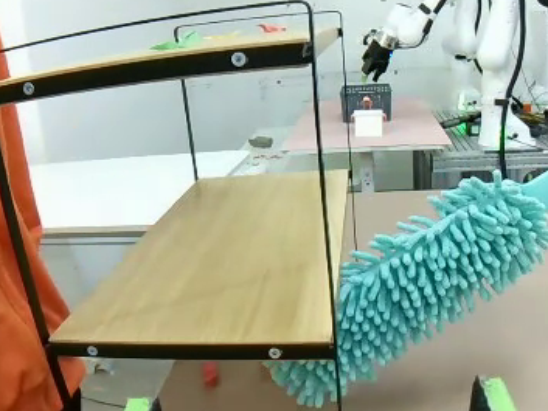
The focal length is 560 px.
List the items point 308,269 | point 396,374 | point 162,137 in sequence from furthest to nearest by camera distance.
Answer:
1. point 162,137
2. point 396,374
3. point 308,269

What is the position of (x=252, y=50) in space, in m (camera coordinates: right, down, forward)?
(-0.011, -0.079, 0.280)

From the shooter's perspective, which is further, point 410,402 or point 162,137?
point 162,137

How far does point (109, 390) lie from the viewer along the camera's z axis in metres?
1.979

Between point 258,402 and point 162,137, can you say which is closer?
point 258,402

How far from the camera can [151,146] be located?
2741 mm

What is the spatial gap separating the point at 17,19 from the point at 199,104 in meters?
1.841

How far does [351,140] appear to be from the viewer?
2031mm

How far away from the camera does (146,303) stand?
404 mm

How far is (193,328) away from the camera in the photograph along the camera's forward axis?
363mm

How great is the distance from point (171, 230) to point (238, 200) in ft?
0.317

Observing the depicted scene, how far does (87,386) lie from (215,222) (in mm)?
1715

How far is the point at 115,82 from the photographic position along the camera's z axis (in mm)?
298

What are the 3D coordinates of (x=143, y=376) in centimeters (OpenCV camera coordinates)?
(-51.0, 66.2, 208.5)

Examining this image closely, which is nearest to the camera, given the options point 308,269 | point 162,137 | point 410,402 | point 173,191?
point 308,269

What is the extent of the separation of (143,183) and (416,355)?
96.7cm

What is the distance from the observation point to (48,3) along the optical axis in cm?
196.1

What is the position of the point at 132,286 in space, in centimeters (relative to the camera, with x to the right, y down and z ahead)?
(-11.2, 6.3, 43.3)

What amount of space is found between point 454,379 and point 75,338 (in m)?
0.370

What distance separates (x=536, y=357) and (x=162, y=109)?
8.522 ft

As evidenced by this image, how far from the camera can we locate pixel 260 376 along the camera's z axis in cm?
57.3

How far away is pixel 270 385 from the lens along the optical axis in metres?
0.553

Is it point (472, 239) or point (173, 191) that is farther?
point (173, 191)
